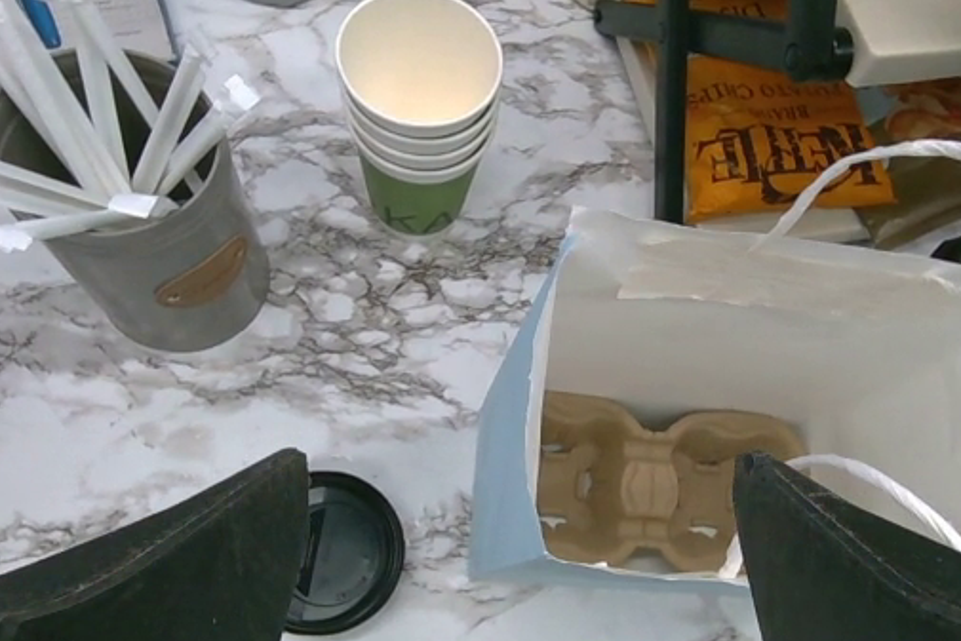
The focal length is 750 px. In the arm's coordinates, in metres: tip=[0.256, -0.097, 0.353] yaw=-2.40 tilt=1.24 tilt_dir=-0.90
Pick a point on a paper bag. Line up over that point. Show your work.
Paper bag: pixel (948, 375)
Spot straight below the gripper: (425, 588)
Offset right in the picture ≈ 0.228 m
Offset up in the picture ≈ 0.084 m
Picture right, in the arm's axes = (cos(yaw), sin(yaw)) = (cos(-2.40), sin(-2.40)) = (-0.737, -0.675)
Picture up, in the arm's axes = (-sin(yaw), cos(yaw)) = (0.675, -0.737)
Move = offset right × picture right + offset up × picture up = 0.228 × (-0.737, -0.675) + 0.084 × (0.675, -0.737) = (-0.111, -0.216) m
New position = tip + move = (0.256, -0.097) + (-0.111, -0.216) = (0.145, -0.313) m
Length of the move = √((-0.111)² + (-0.216)²) = 0.243 m
Lined up before moving (within 0.02 m)? 0.243 ≥ 0.02, so no
